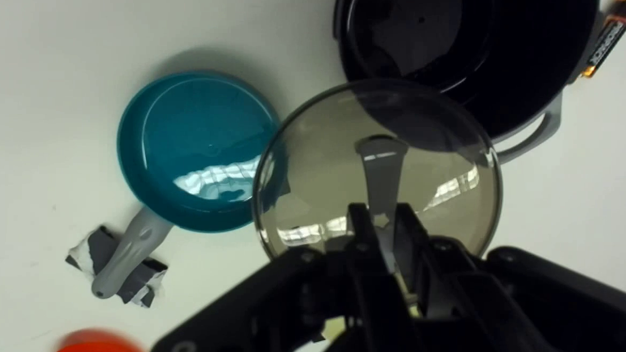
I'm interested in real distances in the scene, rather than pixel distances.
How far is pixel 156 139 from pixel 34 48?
3.75 inches

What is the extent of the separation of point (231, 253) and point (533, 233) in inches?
9.70

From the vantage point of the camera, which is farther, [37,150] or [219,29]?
[37,150]

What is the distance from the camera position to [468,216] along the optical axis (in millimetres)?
187

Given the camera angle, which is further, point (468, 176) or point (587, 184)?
point (587, 184)

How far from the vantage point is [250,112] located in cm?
26.6

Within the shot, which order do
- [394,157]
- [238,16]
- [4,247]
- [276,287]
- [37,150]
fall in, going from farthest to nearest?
1. [4,247]
2. [37,150]
3. [238,16]
4. [394,157]
5. [276,287]

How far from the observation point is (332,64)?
26.1 centimetres

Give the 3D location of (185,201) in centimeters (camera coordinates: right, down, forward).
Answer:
(-9.5, 1.9, 29.1)

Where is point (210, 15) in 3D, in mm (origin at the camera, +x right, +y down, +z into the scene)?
(-65, -102, 248)

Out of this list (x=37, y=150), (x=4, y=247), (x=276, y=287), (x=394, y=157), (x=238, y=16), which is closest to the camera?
(x=276, y=287)

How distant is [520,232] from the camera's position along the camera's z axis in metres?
0.32

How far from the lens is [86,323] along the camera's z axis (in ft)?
1.17

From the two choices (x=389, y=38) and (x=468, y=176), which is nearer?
(x=468, y=176)

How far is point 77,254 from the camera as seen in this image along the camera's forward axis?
320 mm

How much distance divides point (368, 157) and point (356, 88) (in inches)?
1.25

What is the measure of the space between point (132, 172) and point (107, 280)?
99 mm

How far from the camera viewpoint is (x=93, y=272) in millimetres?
324

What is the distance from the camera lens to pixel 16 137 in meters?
0.28

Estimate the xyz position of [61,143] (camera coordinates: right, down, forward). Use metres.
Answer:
(-0.184, -0.024, 0.282)

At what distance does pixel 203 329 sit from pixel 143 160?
21.4 centimetres

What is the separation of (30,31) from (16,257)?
0.19 metres

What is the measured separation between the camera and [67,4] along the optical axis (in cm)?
24.4
